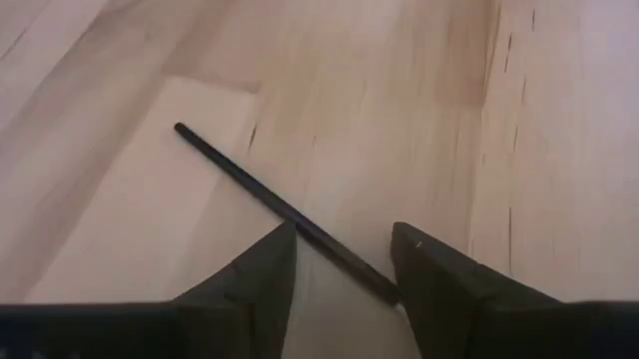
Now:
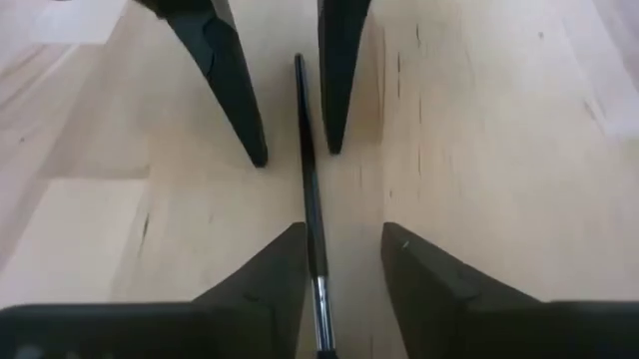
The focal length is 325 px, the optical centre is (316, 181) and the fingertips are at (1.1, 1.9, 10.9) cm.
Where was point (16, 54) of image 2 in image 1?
out of view
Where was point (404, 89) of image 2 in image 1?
[511, 66]
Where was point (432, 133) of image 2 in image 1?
[533, 114]
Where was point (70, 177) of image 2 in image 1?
[187, 78]
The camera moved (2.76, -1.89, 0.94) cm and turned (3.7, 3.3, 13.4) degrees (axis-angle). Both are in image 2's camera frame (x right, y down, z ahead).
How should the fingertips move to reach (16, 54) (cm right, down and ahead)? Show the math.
Match in image 1: out of view, so can't triangulate
Estimated depth: about 16.5 cm
Right of the camera: about -15.4 cm
Down from the camera: about -6.5 cm
From the fingertips = (right, down, depth) - fingertips = (-15.4, -6.5, 16.5) - (1.1, 1.9, 10.9) = (-16.5, -8.4, 5.6) cm
Between the fingers? no
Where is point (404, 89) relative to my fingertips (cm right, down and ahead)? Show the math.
Match in image 1: (511, 66)
Lens distortion: small
With the camera's turn undone = (511, 66) rotated by (-3.7, -3.3, -13.4) degrees = (455, 55)
Parallax in x = 455 - 404 = 51 px
Pixels from centre = 455 - 316 = 139 px
Depth = (focal length * move right - pixels from centre * move ahead) / parallax = (325 * 2.76 - 139 * 0.94) / 51 = (897 - 130.66) / 51 = 766.34 / 51 = 15.0 cm
Right of the camera = (x - centre x) * depth / focal length = (404 - 316) * 15.0 / 325 = 4.1 cm
Down from the camera = (y - centre y) * depth / focal length = (89 - 181) * 15.0 / 325 = -4.2 cm
From the fingertips = (right, down, depth) - fingertips = (4.1, -4.2, 15.0) - (1.1, 1.9, 10.9) = (3.0, -6.1, 4.1) cm
Between the fingers? no
